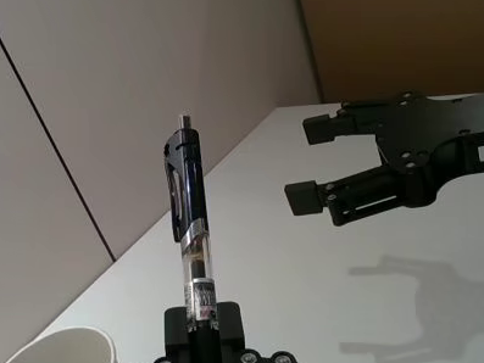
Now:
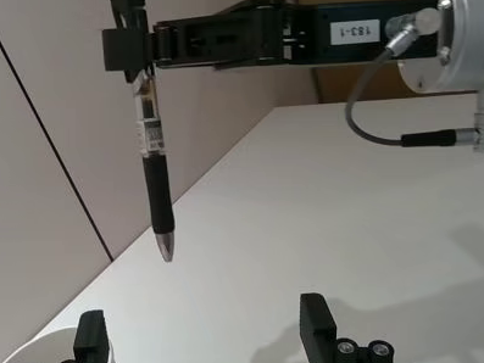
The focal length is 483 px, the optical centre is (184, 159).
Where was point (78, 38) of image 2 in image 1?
[79, 37]
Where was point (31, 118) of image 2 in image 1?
[32, 118]
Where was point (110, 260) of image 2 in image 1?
[112, 260]
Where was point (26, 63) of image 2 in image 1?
[27, 63]
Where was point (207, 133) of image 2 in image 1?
[209, 132]
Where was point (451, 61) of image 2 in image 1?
moved
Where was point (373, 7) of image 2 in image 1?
moved
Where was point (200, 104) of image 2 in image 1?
[202, 103]
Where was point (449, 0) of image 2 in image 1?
moved
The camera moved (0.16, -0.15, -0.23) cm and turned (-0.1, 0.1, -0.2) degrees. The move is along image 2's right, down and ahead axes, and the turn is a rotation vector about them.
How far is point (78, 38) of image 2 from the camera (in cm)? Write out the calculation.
Same point in image 1: (79, 37)
Lens distortion: small
Without the rotation = (79, 37) rotated by (0.1, -0.1, 0.2) degrees = (78, 36)
Parallax in y = 36 - 38 = -2 px, too small to triangulate
Estimated depth ≈ 55.2 cm
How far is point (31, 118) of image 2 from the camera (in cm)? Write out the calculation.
Same point in image 1: (32, 118)
Lens distortion: small
Without the rotation = (32, 118) rotated by (0.1, -0.1, 0.2) degrees = (31, 117)
Parallax in y = 117 - 118 = -1 px, too small to triangulate
Estimated depth ≈ 51.1 cm
